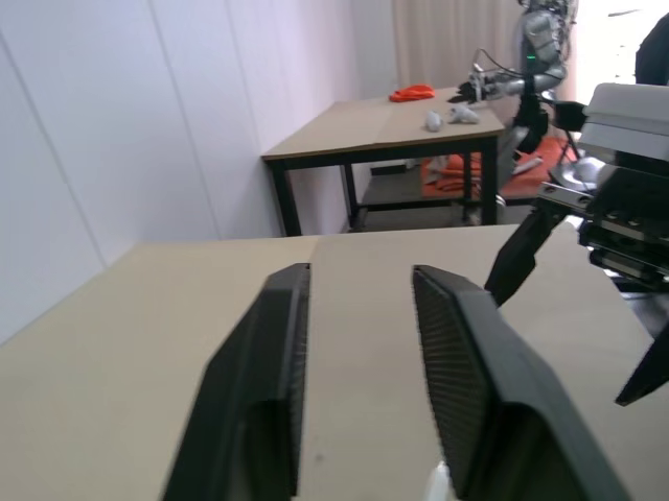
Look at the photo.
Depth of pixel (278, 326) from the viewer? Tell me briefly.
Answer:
About 0.069 m from the camera.
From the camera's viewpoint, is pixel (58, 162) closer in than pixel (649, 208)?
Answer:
no
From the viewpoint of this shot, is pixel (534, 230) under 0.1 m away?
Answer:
no
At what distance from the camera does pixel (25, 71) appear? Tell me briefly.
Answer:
It's 0.615 m away.
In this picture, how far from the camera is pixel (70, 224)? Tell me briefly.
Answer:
About 0.688 m from the camera.
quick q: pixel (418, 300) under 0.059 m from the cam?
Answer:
no
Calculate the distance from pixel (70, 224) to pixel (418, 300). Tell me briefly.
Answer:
I'd say 0.751 m.
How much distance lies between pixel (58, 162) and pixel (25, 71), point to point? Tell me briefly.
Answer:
Estimated: 0.136 m.
